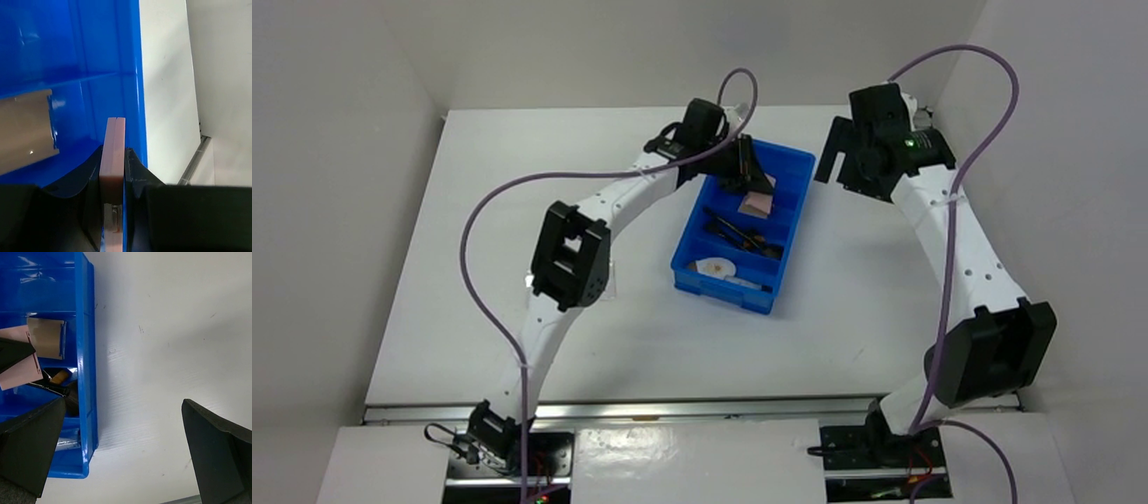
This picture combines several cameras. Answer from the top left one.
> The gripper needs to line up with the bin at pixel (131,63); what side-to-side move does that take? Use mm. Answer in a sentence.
With respect to the gripper tips, the lateral displacement of the bin at pixel (131,63) is 13 mm right.
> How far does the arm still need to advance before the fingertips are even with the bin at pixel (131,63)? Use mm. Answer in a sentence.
The forward distance from the fingertips along the gripper's pointing direction to the bin at pixel (131,63) is 78 mm.
